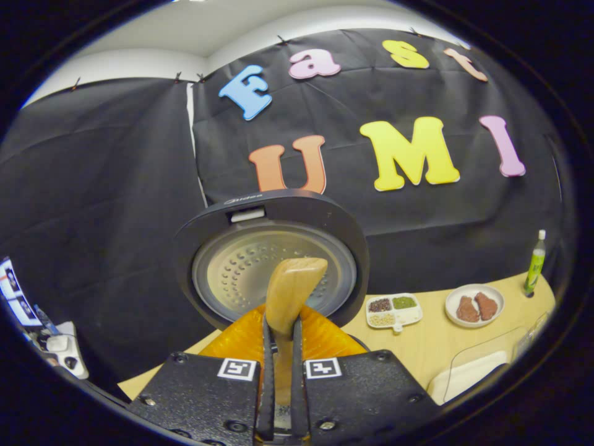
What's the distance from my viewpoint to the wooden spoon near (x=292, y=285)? Around 0.100 m
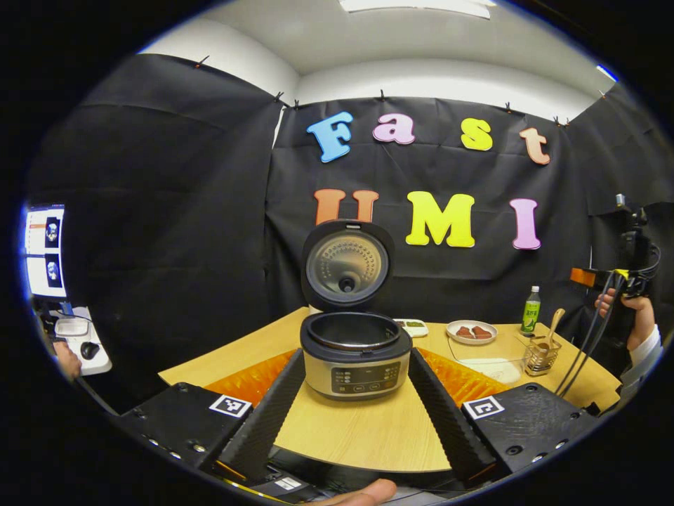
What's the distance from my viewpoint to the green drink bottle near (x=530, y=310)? Around 0.560 m
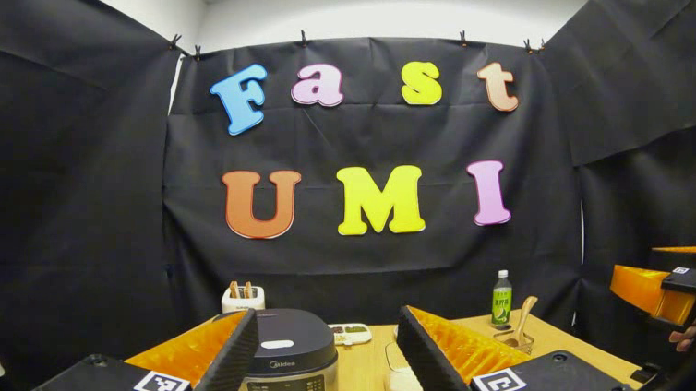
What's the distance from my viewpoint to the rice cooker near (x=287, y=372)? Around 0.348 m
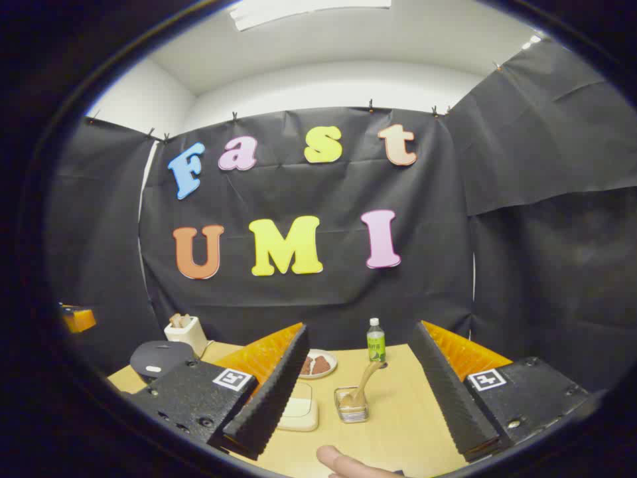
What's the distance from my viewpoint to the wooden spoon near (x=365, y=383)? Around 0.395 m
